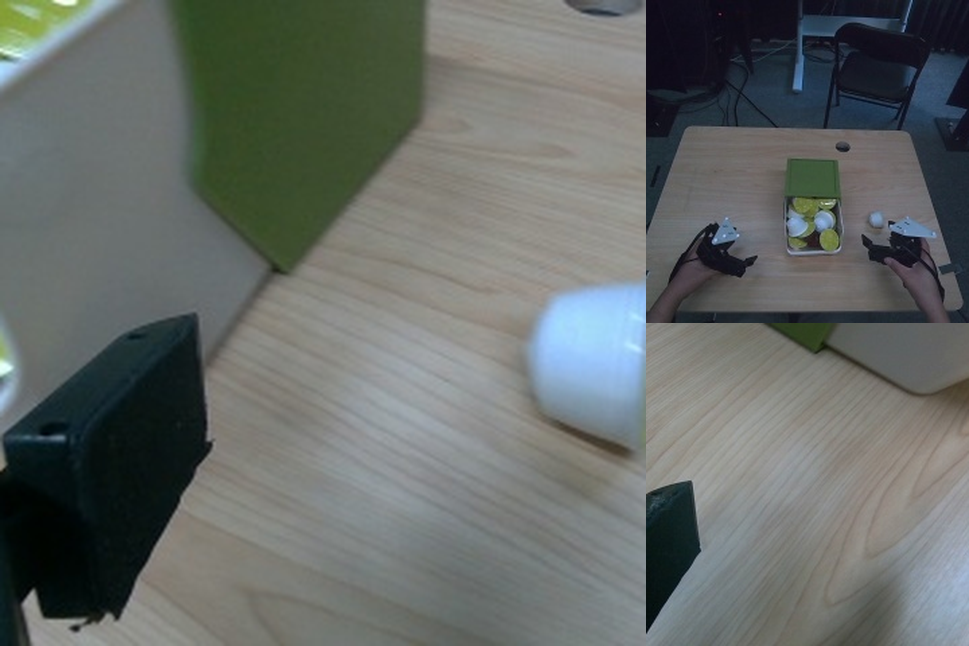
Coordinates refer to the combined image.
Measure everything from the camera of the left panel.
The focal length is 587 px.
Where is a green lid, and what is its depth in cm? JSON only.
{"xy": [297, 111], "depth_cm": 19.0}
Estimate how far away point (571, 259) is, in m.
0.23
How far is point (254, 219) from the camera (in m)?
0.19
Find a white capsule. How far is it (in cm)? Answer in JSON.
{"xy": [598, 359], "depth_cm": 14.9}
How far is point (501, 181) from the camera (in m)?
0.26
